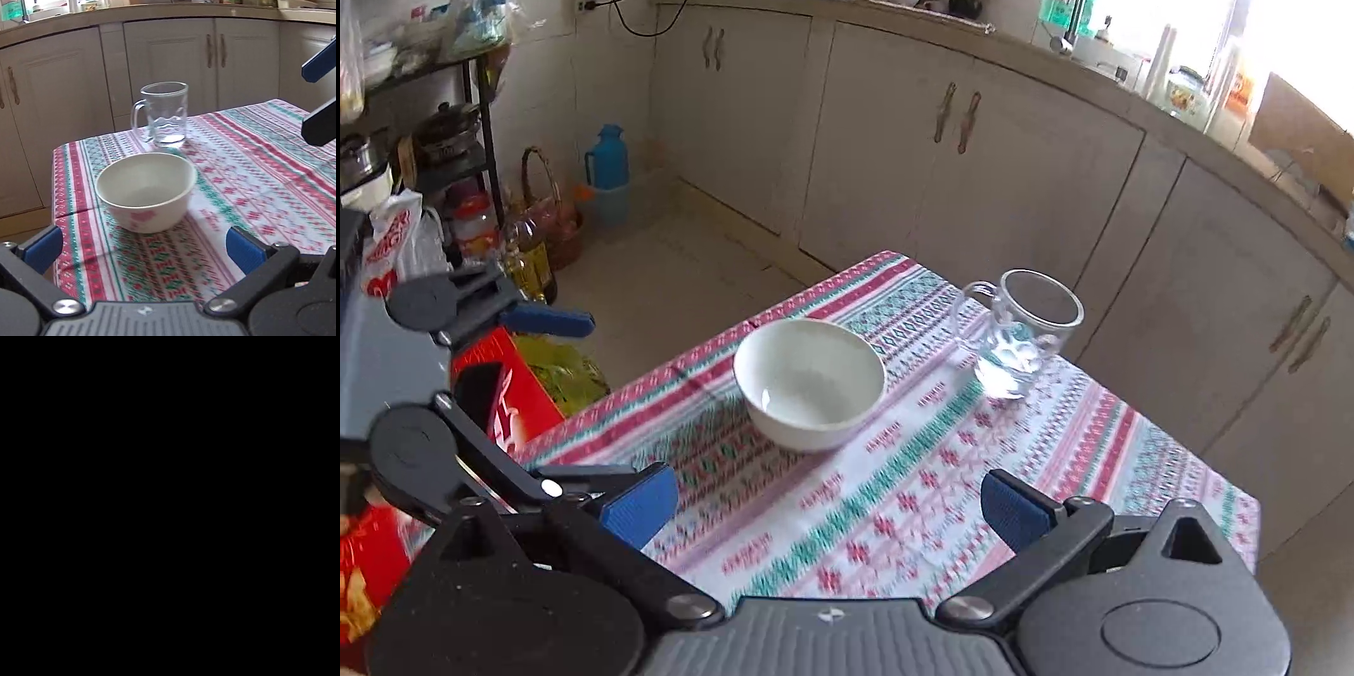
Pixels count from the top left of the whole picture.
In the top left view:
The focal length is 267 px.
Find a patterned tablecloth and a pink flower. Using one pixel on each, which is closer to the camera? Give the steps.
Patterned tablecloth: pixel (237, 176), depth ≈ 35.9 cm
Pink flower: pixel (144, 216), depth ≈ 24.9 cm
Compare the depths: 24.9 < 35.9
Closer: pink flower
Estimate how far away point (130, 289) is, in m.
0.22
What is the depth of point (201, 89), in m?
1.07
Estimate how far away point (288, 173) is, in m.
0.34
